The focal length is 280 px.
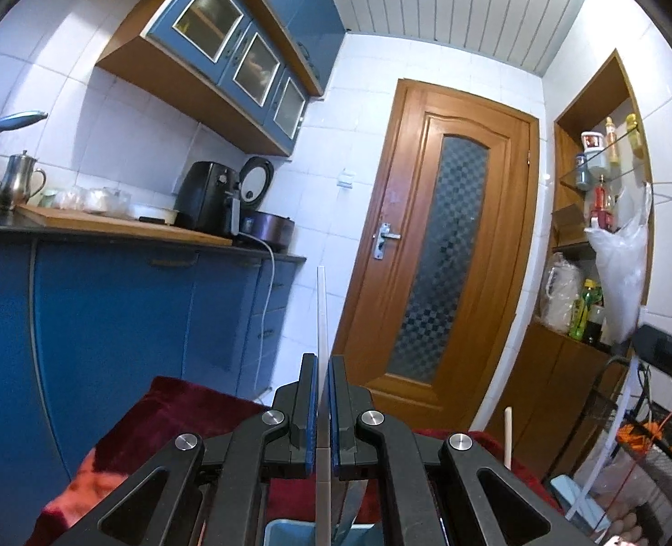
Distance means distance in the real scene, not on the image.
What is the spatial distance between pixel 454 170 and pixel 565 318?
87.8 centimetres

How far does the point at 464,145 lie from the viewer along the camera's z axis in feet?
4.135

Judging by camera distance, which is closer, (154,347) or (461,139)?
(154,347)

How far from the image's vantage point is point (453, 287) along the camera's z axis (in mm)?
1286

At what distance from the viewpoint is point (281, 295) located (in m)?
1.343

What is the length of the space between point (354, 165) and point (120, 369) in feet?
4.407

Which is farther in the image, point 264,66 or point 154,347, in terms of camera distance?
point 264,66

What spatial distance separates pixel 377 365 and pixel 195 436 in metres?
1.376

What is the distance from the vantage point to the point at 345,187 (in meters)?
1.410

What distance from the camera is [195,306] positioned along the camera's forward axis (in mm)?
732

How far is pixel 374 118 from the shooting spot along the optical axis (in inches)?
54.02

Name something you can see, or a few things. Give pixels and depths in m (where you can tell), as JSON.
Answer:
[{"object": "shelf", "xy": [572, 249]}, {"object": "thin pale utensil handle", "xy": [323, 323]}, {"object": "metal blade", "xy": [355, 501], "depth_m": 0.107}, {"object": "wooden stick", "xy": [508, 437]}, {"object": "light blue utensil holder", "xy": [286, 542]}, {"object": "wooden door", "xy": [441, 259], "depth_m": 1.296}]

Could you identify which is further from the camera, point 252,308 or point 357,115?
point 357,115

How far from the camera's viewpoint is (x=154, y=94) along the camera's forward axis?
76.8 centimetres

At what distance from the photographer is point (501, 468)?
1.92 inches

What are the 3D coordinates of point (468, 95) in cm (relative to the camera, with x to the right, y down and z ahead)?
(75.5, -101.8, 123.8)

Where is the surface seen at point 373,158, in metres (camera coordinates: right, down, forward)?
(0.197, -0.597, 1.377)

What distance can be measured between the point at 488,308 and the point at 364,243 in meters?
0.702
